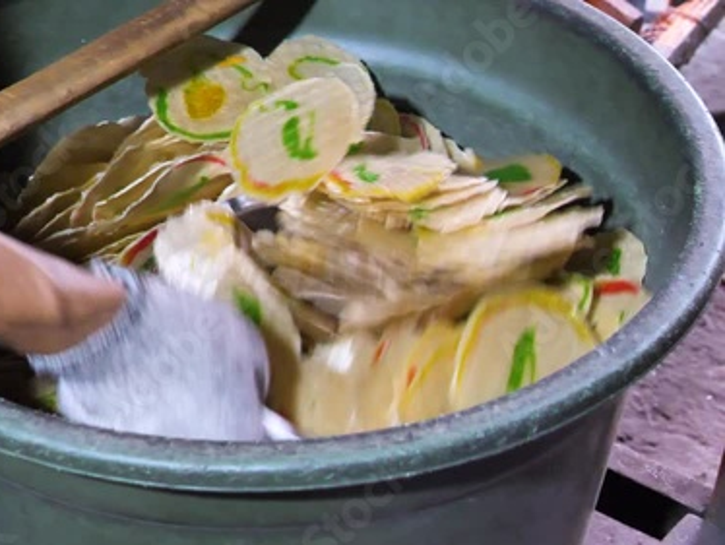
The estimated depth of the round cracker slice seen at (516, 344) from the camera is 43 in.
In terms of distance to the camera, between the point at (466, 388) and the point at (396, 10) the larger belongs to the point at (396, 10).
The point at (483, 433) lies at a distance from the round cracker slice seen at (516, 344) of about 7 in.
The range from the camera to the point at (483, 433) is 36 in.
